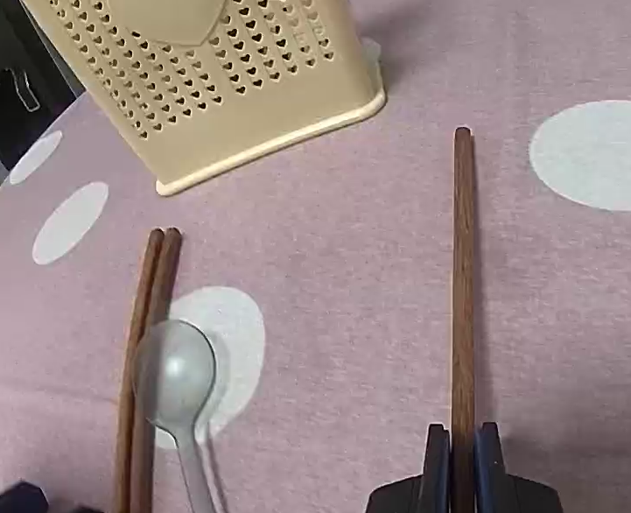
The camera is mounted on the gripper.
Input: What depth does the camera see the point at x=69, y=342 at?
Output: 0.247 metres
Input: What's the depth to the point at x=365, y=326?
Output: 0.175 metres
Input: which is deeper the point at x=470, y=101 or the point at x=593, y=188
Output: The point at x=470, y=101
